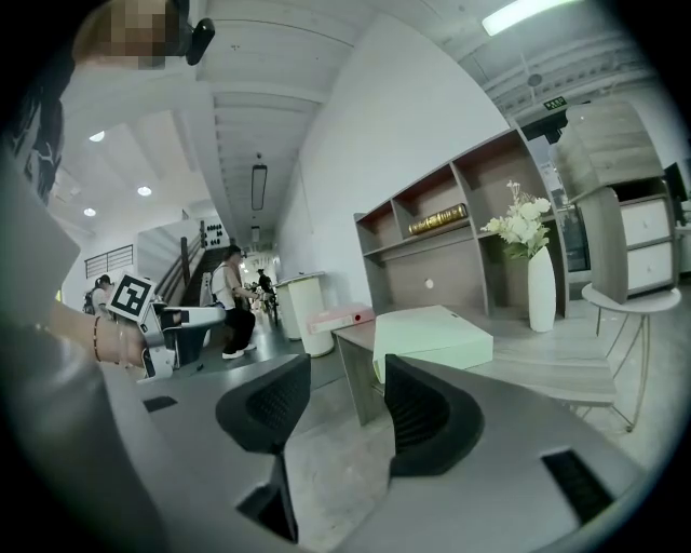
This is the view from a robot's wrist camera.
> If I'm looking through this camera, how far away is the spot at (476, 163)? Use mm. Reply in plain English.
In this image, the depth of the spot at (476, 163) is roughly 429 mm.
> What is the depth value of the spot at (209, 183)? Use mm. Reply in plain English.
From where the picture was taken, the spot at (209, 183) is about 1752 mm away.
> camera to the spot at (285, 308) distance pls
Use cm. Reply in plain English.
Measured from the camera, the spot at (285, 308) is 188.6 cm away.
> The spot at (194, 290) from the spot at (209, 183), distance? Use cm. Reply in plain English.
A straight line from the spot at (194, 290) to the spot at (209, 183) would be 290.5 cm long.
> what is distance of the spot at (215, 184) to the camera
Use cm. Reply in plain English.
Relative to the camera, the spot at (215, 184) sits at a depth of 183.2 cm.
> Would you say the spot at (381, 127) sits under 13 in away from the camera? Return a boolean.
False
